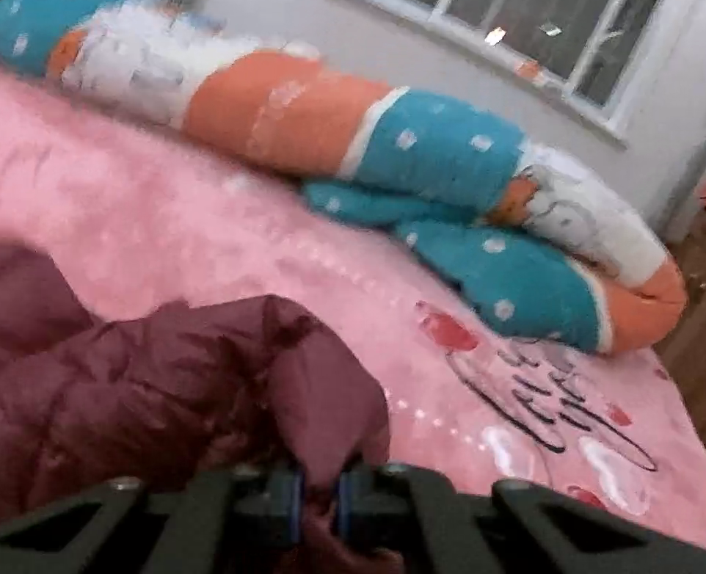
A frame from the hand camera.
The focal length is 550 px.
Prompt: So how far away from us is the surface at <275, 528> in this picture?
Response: About 8.2 cm

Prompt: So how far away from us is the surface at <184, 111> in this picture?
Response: About 63.7 cm

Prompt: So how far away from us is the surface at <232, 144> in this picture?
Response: About 65.5 cm

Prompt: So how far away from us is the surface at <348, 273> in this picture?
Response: About 56.0 cm

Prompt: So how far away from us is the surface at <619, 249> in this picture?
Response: About 65.2 cm

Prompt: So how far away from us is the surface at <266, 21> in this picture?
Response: About 192.2 cm

